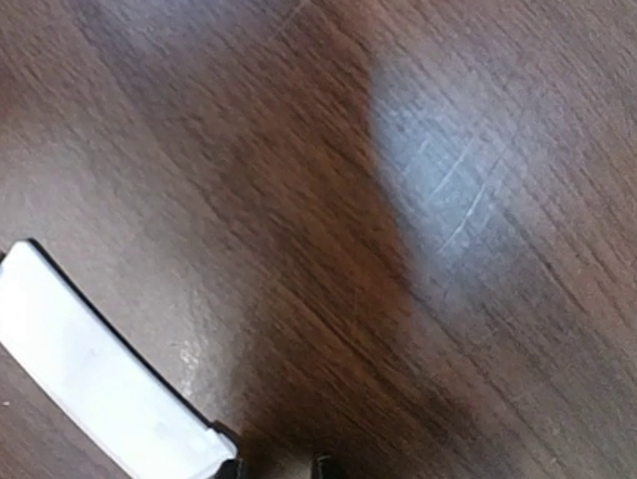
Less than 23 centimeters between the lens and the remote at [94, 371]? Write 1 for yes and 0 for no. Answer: 1
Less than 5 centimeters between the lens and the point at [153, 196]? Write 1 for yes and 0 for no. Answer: 0
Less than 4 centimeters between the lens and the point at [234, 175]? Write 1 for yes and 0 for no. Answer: 0
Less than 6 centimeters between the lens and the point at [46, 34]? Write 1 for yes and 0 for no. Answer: 0
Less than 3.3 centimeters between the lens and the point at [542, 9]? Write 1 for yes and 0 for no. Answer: 0
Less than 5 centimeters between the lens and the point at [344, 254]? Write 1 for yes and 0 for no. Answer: 0
